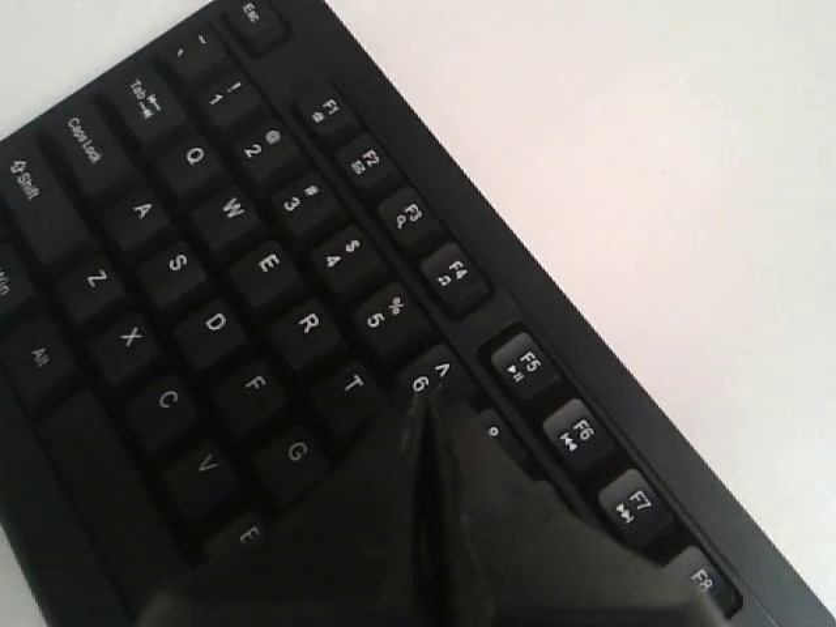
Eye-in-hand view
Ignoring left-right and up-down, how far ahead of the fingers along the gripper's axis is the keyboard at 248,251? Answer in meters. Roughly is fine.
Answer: approximately 0.06 meters
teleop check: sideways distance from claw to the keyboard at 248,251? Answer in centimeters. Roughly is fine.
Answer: left 4 centimeters
